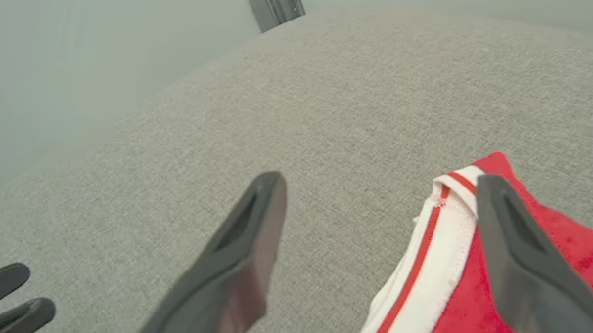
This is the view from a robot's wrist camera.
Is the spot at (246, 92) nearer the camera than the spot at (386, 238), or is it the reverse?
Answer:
Closer: the spot at (386, 238)
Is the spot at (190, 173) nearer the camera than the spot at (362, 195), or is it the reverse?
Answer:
Closer: the spot at (362, 195)
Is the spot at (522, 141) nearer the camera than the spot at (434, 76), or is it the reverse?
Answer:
Closer: the spot at (522, 141)
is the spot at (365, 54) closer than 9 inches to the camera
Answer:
No.
